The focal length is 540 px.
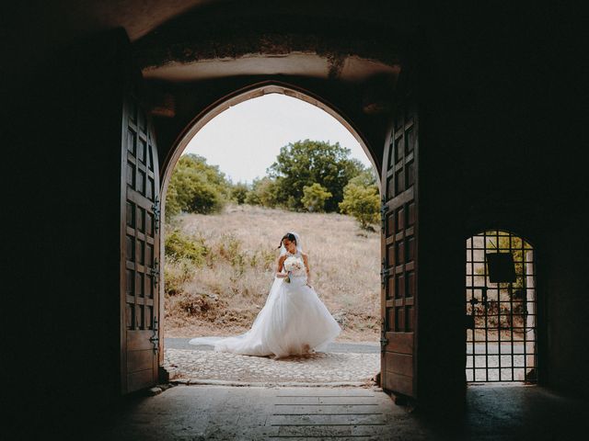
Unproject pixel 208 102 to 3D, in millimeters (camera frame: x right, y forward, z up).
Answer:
(-1094, 6879, 1504)

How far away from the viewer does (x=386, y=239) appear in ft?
19.6

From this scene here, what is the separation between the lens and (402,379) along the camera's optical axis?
5.22 metres

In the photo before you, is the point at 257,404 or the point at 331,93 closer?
the point at 257,404

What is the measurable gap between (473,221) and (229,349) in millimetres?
4570

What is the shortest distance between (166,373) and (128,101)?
10.1ft

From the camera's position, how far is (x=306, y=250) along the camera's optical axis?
18.8 metres

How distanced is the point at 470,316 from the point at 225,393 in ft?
9.04

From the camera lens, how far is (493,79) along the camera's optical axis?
6367mm

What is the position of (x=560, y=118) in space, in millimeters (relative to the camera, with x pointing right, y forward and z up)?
(3157, 6410, 1205)

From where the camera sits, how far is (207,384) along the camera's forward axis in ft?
20.6

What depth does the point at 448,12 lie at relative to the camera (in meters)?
5.44

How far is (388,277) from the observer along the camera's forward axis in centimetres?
581

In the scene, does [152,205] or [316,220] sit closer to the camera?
[152,205]

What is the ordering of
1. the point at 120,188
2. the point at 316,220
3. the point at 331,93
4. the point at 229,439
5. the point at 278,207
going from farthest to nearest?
the point at 278,207 → the point at 316,220 → the point at 331,93 → the point at 120,188 → the point at 229,439

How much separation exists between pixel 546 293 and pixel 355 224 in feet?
59.1

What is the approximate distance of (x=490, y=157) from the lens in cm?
654

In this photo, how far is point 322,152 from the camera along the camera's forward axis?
36438 mm

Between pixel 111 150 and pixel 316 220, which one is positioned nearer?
pixel 111 150

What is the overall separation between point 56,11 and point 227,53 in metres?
2.17

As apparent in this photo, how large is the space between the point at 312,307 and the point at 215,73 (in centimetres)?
397

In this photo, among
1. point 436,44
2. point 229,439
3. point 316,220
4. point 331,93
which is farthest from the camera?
point 316,220

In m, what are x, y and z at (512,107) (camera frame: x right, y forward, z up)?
(2.62, 6.50, 1.37)
